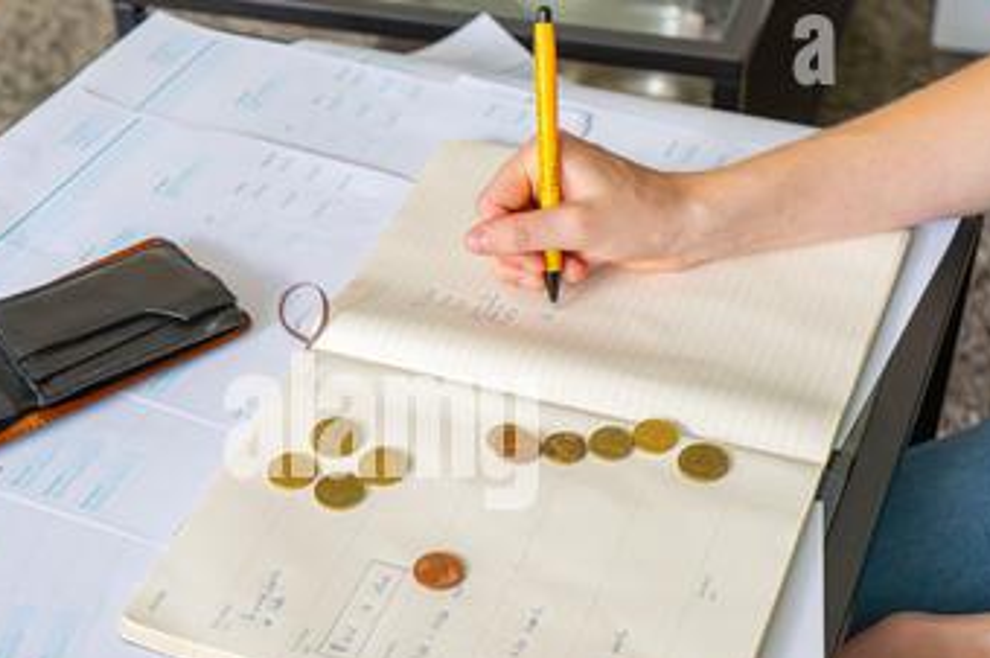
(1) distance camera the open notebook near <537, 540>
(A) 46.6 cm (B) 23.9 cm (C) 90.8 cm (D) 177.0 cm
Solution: C
